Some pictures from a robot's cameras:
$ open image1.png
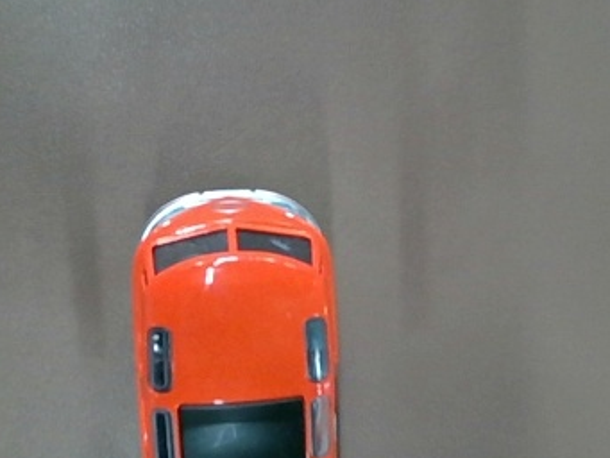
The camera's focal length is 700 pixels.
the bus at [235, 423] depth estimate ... 14.6 centimetres
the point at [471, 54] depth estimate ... 19.3 centimetres
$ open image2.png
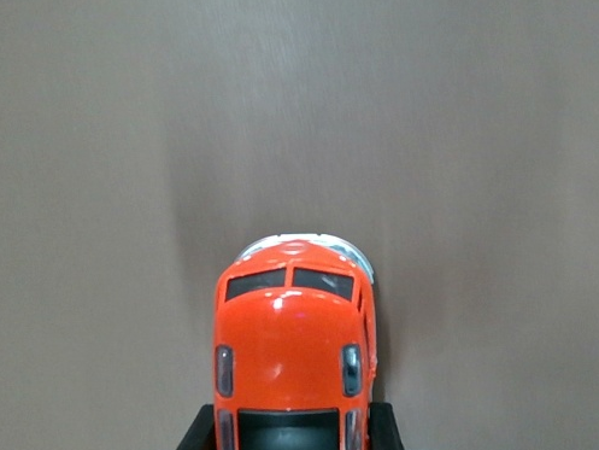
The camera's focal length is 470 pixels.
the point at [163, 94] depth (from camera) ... 16.8 centimetres
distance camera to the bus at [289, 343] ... 11.9 centimetres
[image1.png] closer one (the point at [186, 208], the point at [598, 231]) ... the point at [186, 208]
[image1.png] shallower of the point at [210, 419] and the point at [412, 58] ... the point at [210, 419]
